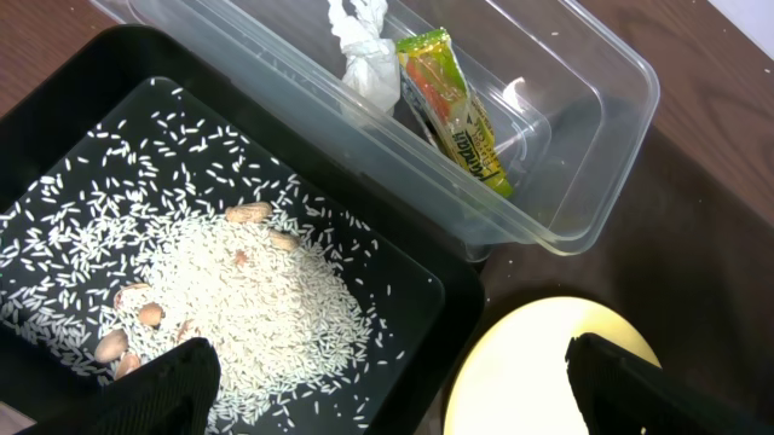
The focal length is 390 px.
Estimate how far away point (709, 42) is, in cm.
40.6
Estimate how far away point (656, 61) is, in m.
0.380
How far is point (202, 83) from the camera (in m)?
0.241
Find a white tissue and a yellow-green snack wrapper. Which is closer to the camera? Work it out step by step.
White tissue: pixel (371, 76), depth ≈ 25.1 cm
Yellow-green snack wrapper: pixel (450, 104), depth ≈ 27.7 cm
Depths: 25.1 < 27.7
Closer: white tissue
